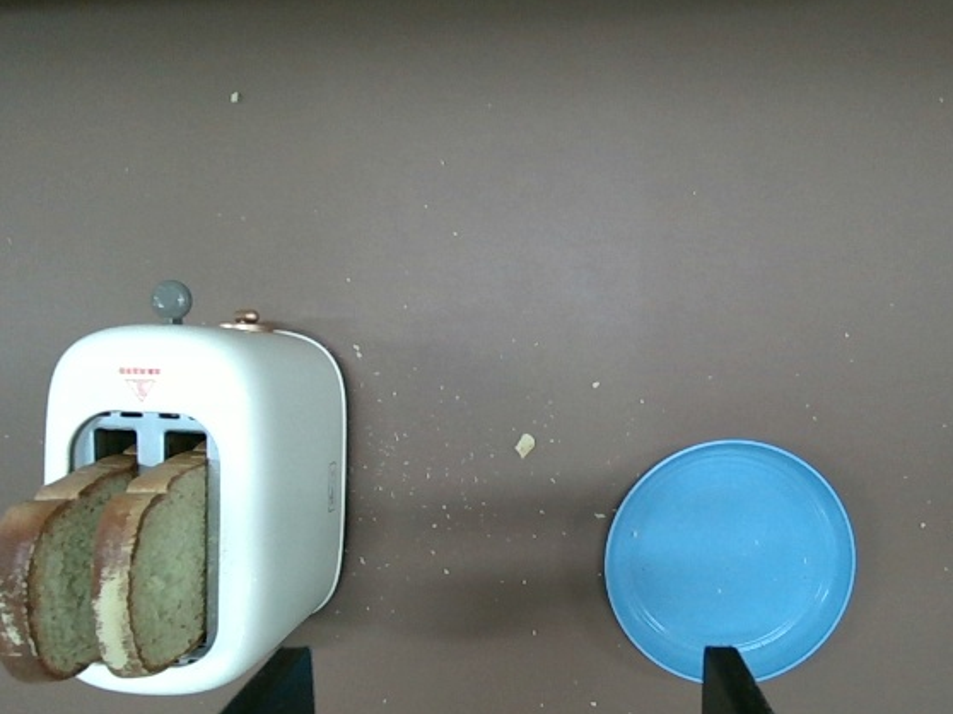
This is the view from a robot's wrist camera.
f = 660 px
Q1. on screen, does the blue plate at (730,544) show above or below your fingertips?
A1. above

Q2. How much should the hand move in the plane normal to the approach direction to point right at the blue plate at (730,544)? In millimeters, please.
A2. 154 to the right / 78 down

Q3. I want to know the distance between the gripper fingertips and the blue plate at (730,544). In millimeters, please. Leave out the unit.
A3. 405

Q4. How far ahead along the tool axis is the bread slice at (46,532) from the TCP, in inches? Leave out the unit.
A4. 6.2

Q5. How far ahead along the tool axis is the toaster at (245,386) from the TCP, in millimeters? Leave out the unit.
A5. 222

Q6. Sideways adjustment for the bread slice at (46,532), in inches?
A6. 9.4 to the left

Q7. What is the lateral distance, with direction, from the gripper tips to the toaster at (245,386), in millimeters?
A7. 168 to the left

